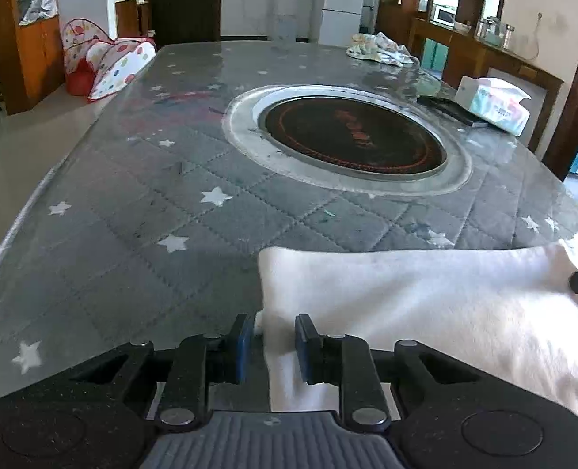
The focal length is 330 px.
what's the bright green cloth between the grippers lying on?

the cloth is white, not green, and it's on the grey starry tabletop

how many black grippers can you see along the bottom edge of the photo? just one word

two

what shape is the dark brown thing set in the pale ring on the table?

it's round, though it looks like an oval from this angle.

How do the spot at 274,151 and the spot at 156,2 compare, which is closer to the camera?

the spot at 274,151

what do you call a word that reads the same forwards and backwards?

it's called a palindrome.

